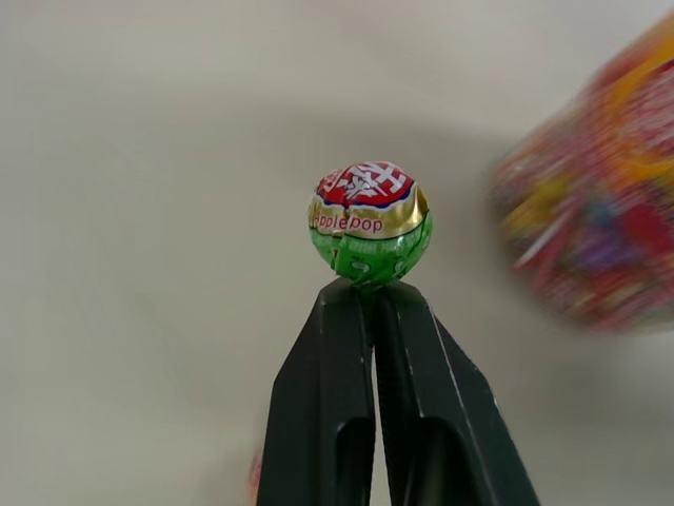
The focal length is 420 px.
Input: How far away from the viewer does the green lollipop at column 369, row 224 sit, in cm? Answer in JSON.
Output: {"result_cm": 8.2}
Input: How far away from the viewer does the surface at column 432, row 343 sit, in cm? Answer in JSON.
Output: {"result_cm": 7.1}
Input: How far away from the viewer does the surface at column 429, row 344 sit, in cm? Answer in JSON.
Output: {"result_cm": 7.0}
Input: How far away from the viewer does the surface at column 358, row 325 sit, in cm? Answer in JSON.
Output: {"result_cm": 7.5}
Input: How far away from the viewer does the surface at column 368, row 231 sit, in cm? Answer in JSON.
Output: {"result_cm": 8.2}
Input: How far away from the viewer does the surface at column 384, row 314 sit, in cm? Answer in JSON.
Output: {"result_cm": 8.0}
